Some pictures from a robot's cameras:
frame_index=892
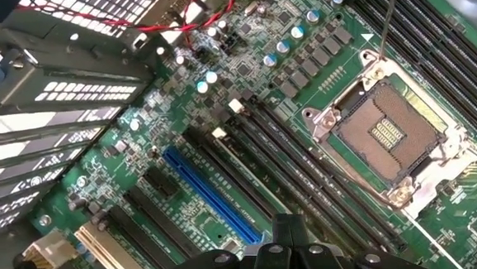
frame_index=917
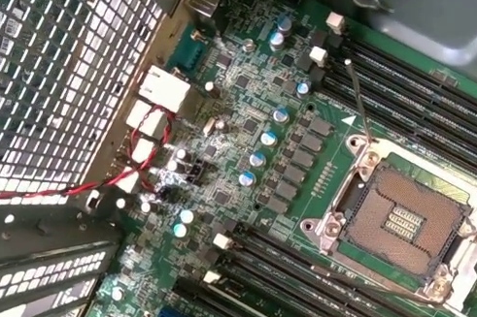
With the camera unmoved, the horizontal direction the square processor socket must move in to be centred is left.
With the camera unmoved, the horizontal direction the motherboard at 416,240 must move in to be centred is left.
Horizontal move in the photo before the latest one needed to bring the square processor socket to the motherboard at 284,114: left.
